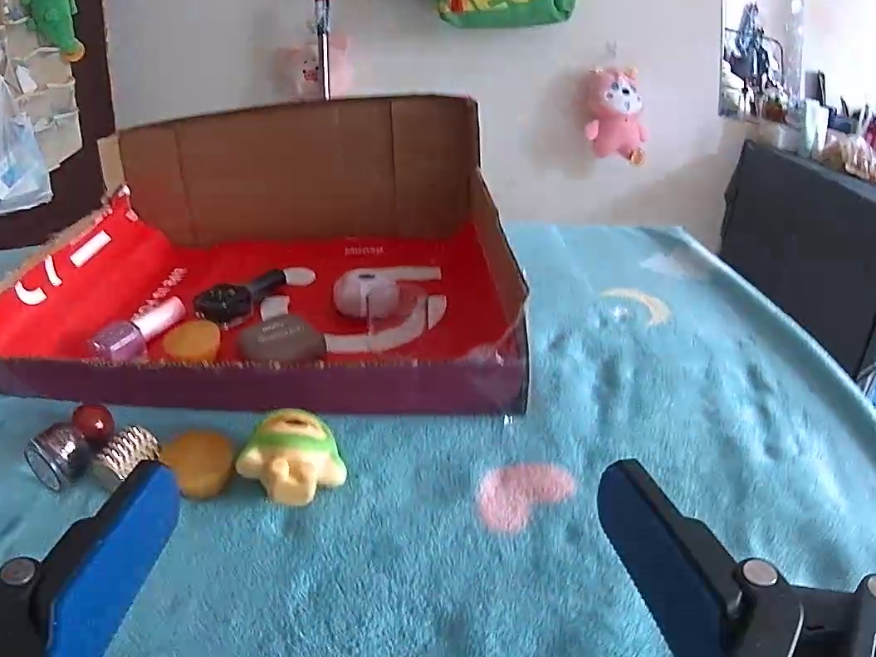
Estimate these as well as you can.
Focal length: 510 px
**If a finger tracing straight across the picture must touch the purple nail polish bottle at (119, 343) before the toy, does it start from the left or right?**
Left.

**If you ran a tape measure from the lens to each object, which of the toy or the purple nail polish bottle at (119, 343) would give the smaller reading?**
The toy.

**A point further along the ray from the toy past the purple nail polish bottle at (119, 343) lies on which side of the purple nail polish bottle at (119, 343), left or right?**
Left.

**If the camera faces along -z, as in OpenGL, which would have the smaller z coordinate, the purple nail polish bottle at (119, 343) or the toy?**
The purple nail polish bottle.

